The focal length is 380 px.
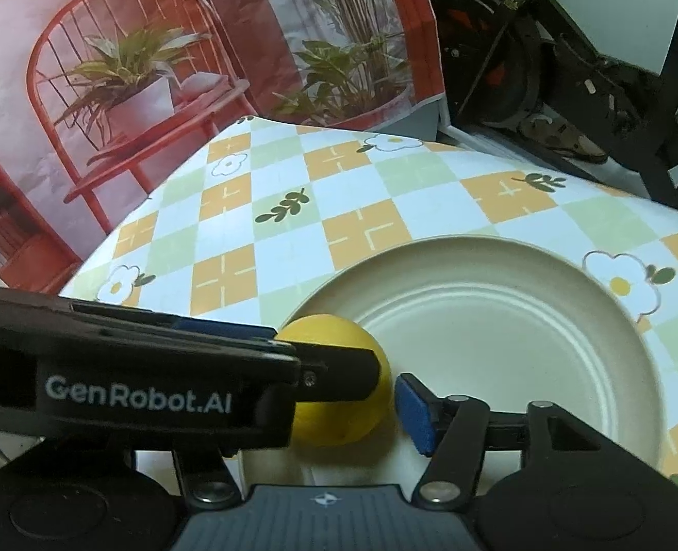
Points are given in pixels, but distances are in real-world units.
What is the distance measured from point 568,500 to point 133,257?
0.374m

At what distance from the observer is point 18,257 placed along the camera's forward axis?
639mm

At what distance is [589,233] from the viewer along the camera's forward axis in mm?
211

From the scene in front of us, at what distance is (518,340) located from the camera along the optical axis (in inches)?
6.88

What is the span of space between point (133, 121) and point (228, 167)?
0.435 meters

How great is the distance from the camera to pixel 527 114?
2.830ft

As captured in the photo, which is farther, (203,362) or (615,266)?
(615,266)

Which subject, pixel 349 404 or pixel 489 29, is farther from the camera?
pixel 489 29

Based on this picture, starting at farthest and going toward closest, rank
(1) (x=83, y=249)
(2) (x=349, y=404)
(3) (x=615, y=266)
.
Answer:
1. (1) (x=83, y=249)
2. (3) (x=615, y=266)
3. (2) (x=349, y=404)

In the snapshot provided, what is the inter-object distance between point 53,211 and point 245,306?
2.251 feet

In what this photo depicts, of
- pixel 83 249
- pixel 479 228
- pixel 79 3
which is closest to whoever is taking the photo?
pixel 479 228

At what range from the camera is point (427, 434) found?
0.106 metres

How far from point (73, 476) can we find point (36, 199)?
82.5 centimetres

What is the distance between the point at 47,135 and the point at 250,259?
62.8cm

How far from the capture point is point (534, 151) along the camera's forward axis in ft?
3.149

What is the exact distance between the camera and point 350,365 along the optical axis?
0.431 feet

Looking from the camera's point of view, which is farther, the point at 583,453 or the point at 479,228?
the point at 479,228

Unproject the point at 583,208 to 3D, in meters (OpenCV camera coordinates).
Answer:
(0.170, -0.047, 0.226)

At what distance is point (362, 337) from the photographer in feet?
0.502

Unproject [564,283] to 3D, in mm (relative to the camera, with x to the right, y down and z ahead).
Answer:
(114, 3, 171)

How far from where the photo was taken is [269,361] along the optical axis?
0.077m

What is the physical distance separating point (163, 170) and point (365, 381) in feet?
2.501

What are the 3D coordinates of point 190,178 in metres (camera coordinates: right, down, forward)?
(-0.164, -0.109, 0.397)
